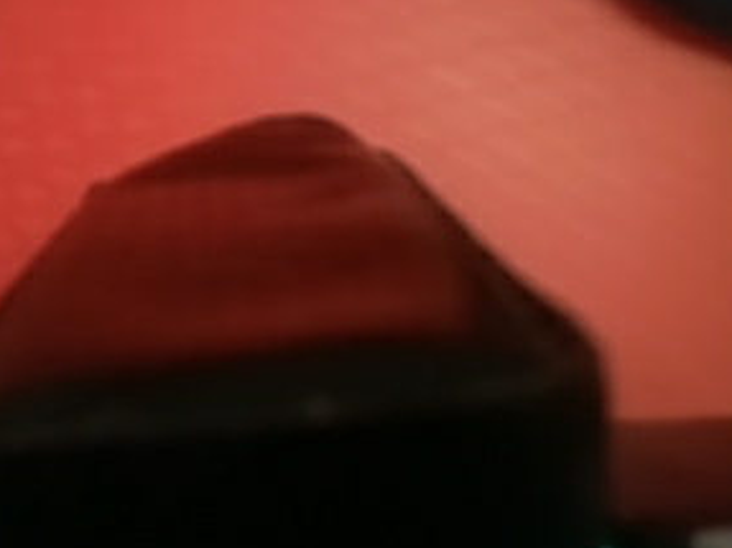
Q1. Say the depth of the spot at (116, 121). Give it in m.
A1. The camera is 0.175 m from the spot at (116, 121).

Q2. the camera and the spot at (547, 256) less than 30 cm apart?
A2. yes

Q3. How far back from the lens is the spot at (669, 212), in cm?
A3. It's roughly 18.3 cm from the lens.

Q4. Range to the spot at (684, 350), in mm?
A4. The spot at (684, 350) sits about 184 mm away.

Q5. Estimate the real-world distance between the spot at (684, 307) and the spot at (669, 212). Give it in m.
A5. I get 0.020 m.

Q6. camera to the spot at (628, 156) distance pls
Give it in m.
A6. Somewhere near 0.182 m.

